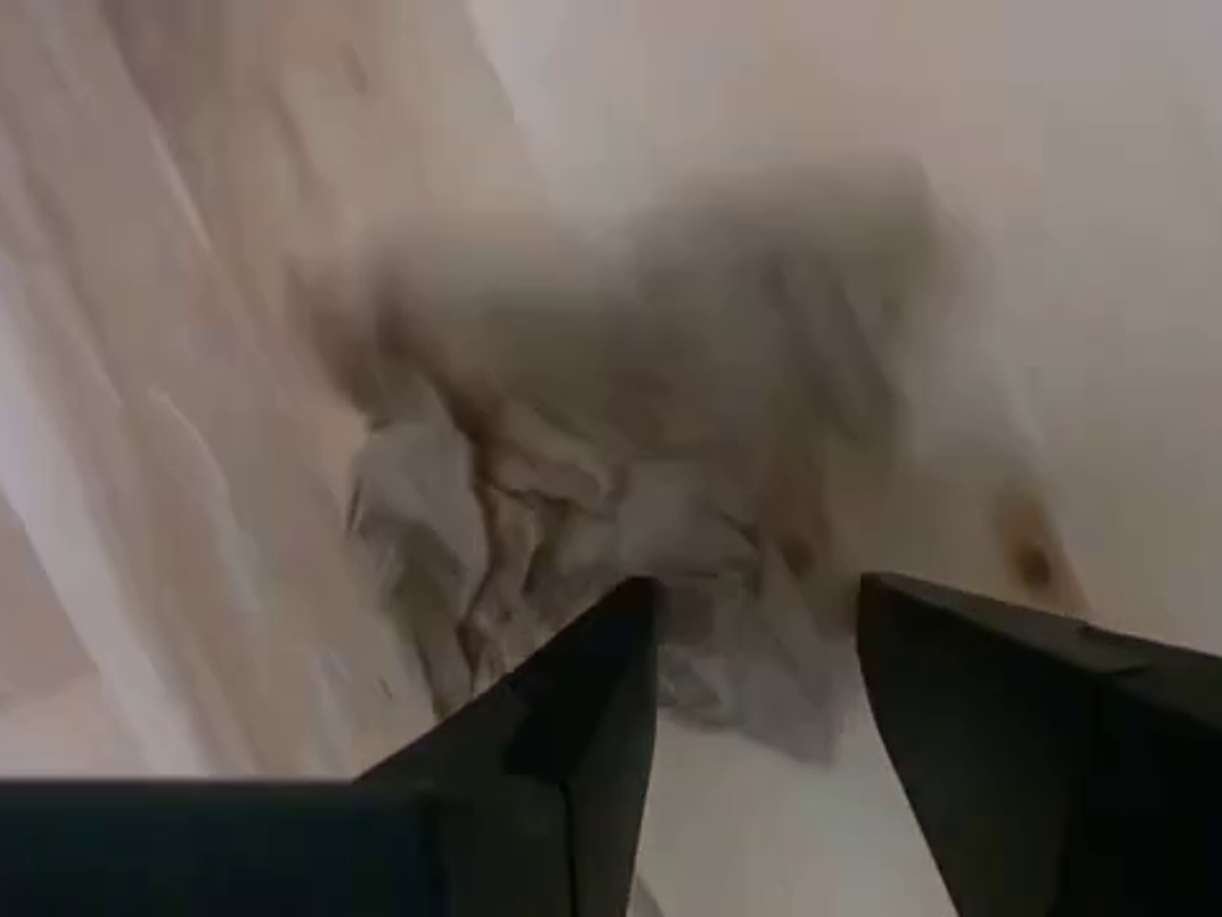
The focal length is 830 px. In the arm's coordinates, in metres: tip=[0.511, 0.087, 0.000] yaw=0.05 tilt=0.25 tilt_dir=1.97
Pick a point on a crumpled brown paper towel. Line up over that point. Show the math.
Crumpled brown paper towel: at (602, 533)
Where the gripper would land: (760, 605)
Gap right in the image ≈ -0.021 m
Gap up in the image ≈ 0.010 m
Image right, in the arm's axes = (cos(yaw), sin(yaw)) = (cos(0.05), sin(0.05)) = (0.999, 0.050)
Image up, in the arm's axes = (-sin(yaw), cos(yaw)) = (-0.050, 0.999)
Move = gap right × image right + gap up × image up = -0.021 × (0.999, 0.050) + 0.010 × (-0.050, 0.999) = (-0.021, 0.009) m
New position = tip + move = (0.511, 0.087) + (-0.021, 0.009) = (0.490, 0.096) m
Distance to move = √((-0.021)² + 0.009²) = 0.023 m
Lined up before moving (within 0.02 m)? 0.023 ≥ 0.02, so no
